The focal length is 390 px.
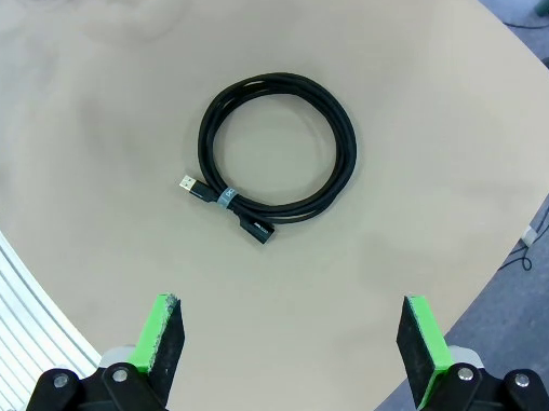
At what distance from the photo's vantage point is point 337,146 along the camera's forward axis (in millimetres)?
370

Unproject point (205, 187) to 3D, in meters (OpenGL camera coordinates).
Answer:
(-0.065, 0.017, -0.364)

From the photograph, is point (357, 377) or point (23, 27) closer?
point (357, 377)

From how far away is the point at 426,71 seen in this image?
0.384 m

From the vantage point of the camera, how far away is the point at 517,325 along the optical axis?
1.186 meters

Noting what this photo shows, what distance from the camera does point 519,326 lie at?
1.185 meters

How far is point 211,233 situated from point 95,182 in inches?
5.41

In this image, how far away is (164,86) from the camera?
390mm

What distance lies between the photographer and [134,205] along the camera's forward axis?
38.0cm

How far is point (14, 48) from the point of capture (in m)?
0.401

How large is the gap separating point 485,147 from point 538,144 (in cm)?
7.7

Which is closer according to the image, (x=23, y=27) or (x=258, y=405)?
(x=258, y=405)

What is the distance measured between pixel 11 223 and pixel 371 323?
41.2 centimetres

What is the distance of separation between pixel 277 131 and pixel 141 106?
0.147m

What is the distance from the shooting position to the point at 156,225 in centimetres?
37.8

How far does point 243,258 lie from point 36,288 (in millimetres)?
384

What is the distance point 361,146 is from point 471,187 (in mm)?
127

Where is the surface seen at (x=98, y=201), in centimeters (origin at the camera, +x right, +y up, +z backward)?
(-18.4, 0.5, -38.1)

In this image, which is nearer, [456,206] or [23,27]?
[456,206]

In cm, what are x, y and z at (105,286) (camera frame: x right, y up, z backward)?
(-17.5, -8.4, -37.4)

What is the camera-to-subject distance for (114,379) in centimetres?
8.8
